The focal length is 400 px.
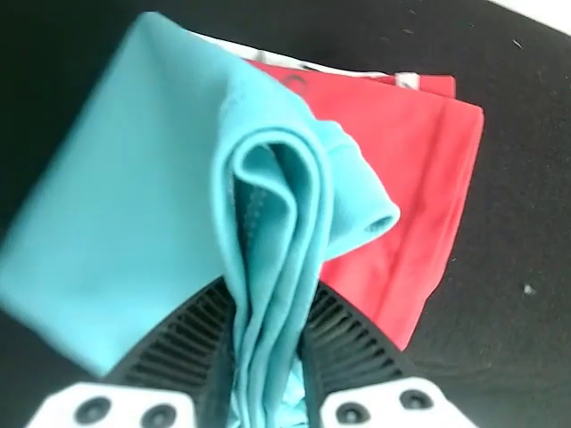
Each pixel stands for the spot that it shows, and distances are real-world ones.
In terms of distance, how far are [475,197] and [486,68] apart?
0.107 meters

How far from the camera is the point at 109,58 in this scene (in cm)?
25.0

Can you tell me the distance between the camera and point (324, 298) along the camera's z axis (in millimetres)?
111

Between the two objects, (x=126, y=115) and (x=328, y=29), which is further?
(x=328, y=29)

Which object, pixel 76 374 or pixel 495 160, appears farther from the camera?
pixel 495 160

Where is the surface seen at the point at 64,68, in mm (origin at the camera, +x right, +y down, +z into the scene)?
(-142, -89, 245)

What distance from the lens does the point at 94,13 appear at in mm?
254

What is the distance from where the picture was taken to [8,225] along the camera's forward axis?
0.723 ft

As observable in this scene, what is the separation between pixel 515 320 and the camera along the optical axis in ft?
1.016

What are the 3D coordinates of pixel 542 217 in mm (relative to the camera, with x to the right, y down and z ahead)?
(197, 2, 326)

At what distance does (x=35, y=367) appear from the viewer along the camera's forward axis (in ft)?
0.728

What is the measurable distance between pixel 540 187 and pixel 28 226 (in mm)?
360

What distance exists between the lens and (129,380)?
0.082m

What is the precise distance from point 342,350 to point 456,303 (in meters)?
0.234

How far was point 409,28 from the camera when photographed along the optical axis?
0.311 metres

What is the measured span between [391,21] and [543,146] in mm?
163

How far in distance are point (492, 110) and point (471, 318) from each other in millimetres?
165

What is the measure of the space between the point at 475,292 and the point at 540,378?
3.45 inches

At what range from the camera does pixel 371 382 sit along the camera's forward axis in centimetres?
8.4

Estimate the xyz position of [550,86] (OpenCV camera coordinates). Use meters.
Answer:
(0.215, -0.109, 0.343)
